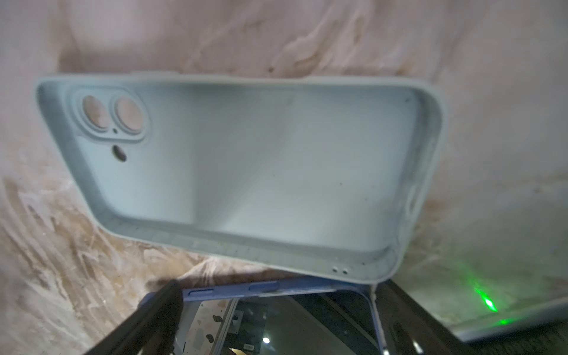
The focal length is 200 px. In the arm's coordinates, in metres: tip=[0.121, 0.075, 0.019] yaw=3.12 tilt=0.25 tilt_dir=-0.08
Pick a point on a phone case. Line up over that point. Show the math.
Phone case: pixel (245, 172)
Going straight down, the gripper lands at: (283, 270)
Offset right in the picture ≈ -0.017 m
Offset up in the picture ≈ 0.051 m
Picture right, in the arm's axes = (cos(yaw), sin(yaw)) = (cos(3.12), sin(3.12)) = (-1.000, 0.022)
Picture up, in the arm's axes = (-sin(yaw), cos(yaw)) = (-0.022, -1.000)
Move = offset right × picture right + offset up × picture up = -0.017 × (-1.000, 0.022) + 0.051 × (-0.022, -1.000) = (0.016, -0.051) m
Target = tip + move = (0.121, 0.075) + (0.016, -0.051) = (0.137, 0.024) m
Distance to move = √(0.016² + (-0.051)²) = 0.053 m
Lined up already (within 0.02 m)? 0.053 ≥ 0.02, so no
